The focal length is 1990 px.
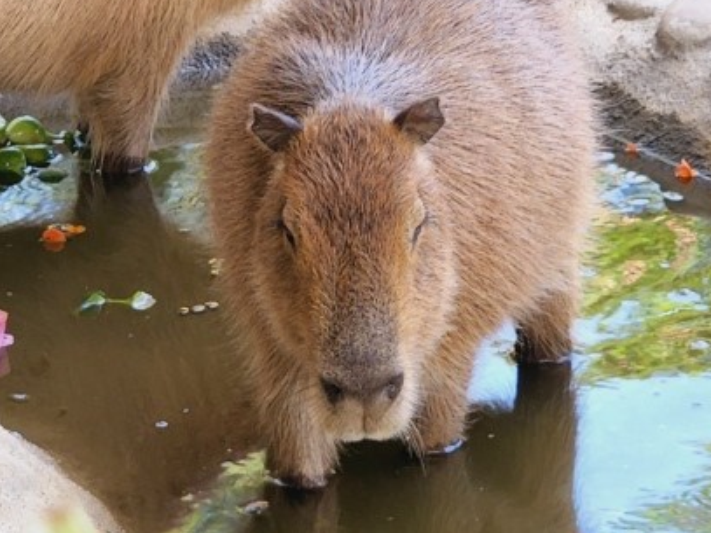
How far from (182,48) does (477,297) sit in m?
1.73

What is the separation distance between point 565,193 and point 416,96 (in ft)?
1.47

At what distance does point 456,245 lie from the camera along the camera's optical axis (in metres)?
3.53

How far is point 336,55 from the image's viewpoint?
3614mm

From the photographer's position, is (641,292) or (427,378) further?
(641,292)

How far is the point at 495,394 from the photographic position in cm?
408

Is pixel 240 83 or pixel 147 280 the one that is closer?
pixel 240 83

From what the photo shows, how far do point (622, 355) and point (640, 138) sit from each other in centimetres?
105

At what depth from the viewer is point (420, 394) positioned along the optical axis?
11.7ft

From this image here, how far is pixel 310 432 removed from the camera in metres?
3.54

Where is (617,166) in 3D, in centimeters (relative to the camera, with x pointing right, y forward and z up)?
(66, 501, 25)

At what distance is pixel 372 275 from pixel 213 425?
3.10ft

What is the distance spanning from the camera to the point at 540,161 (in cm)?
377

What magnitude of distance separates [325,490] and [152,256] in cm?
112

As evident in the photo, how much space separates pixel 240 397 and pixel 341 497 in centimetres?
48

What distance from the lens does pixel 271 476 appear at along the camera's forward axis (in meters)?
3.67

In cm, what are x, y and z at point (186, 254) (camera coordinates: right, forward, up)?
(-40, 463, 3)

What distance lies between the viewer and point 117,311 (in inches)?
172

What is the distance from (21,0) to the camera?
4.72 meters

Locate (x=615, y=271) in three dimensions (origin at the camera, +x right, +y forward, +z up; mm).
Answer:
(585, 4515, -11)

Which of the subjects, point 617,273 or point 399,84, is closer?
point 399,84
